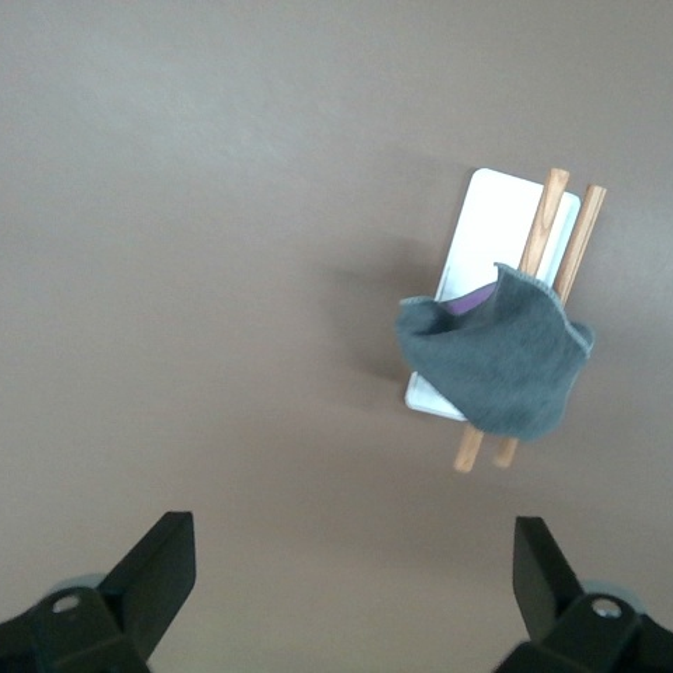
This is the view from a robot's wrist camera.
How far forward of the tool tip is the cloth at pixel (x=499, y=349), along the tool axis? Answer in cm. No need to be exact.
24 centimetres
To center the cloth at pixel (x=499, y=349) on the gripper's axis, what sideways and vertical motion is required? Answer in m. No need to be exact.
0.09 metres right; 0.04 metres up
